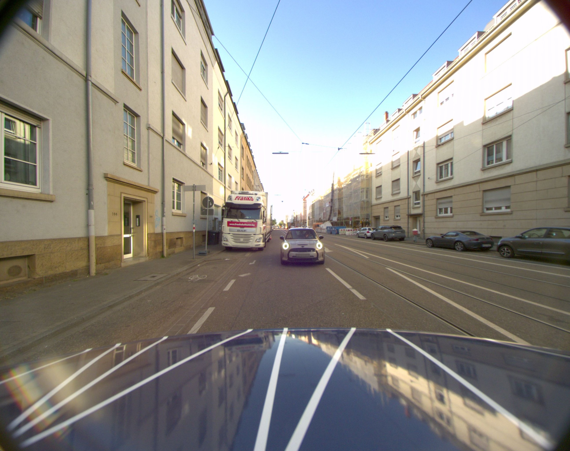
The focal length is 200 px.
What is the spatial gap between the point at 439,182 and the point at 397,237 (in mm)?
6061

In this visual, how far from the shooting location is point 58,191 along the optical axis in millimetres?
4834

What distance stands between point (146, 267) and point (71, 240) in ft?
8.66

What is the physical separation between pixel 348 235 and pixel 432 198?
14.0 meters

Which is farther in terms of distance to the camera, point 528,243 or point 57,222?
point 528,243

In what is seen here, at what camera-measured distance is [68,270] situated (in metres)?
5.03

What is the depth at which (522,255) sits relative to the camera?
29.6 feet

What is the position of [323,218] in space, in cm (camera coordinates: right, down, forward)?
(1042, -259, 5606)

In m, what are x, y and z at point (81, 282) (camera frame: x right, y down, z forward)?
(-5.45, 1.46, 5.34)

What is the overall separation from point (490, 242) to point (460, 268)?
20.9ft

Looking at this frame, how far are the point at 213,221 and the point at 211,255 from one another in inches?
255

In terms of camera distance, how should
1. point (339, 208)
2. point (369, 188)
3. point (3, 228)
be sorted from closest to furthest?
point (3, 228) → point (369, 188) → point (339, 208)

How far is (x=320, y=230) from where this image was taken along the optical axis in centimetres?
5002

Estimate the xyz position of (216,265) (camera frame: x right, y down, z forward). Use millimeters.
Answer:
(-2955, 1585, 8523)

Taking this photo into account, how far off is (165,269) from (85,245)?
235cm

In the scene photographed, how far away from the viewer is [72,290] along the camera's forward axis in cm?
482

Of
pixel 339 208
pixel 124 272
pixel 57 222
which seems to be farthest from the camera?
pixel 339 208

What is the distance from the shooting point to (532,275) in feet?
21.6

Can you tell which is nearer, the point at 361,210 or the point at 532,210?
the point at 532,210

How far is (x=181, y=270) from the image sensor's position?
7.14 metres

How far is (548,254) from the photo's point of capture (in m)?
8.12

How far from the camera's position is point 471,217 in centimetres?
1526

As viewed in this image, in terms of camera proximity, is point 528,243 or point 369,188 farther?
point 369,188
